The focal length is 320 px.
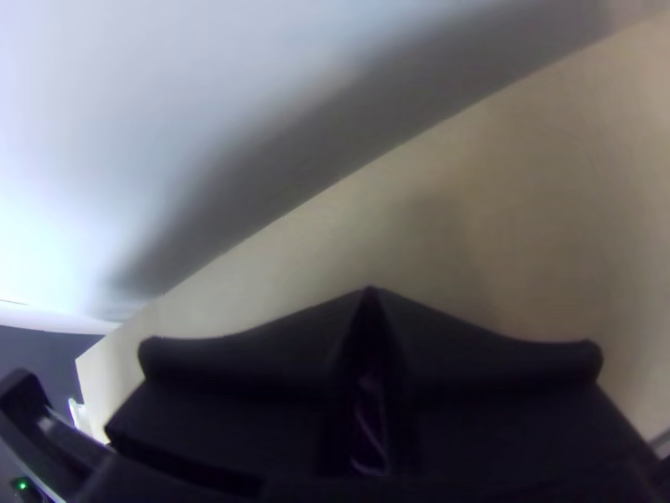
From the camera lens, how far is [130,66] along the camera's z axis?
228mm

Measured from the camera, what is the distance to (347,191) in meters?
0.182

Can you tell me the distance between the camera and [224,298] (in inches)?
9.03

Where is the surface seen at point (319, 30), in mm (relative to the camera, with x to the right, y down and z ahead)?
(-18, -181, 219)

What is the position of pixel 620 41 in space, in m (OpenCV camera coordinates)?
(0.161, -0.116, 0.096)

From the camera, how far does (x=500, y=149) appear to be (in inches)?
5.40

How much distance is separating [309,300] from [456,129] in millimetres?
127

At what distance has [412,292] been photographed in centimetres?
15.6

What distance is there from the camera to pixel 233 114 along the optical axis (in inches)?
11.53

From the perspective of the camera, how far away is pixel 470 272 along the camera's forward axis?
14.1 cm

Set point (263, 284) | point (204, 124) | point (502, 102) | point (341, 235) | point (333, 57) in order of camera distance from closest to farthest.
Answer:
1. point (502, 102)
2. point (341, 235)
3. point (263, 284)
4. point (333, 57)
5. point (204, 124)

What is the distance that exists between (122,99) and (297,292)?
288 mm

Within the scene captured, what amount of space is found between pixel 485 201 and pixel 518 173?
2.2cm

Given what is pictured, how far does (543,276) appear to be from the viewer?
122 mm

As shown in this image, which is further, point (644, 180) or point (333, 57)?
point (333, 57)

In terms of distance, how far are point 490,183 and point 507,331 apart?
71 mm

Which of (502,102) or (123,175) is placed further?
(123,175)

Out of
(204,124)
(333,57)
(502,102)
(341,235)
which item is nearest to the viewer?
(502,102)

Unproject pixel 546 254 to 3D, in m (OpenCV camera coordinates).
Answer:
(0.095, 0.004, 0.122)

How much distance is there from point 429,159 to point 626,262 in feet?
0.377

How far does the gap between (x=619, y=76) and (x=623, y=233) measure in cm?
8.8

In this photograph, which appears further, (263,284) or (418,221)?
(263,284)

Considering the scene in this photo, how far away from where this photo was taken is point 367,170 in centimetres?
17.7
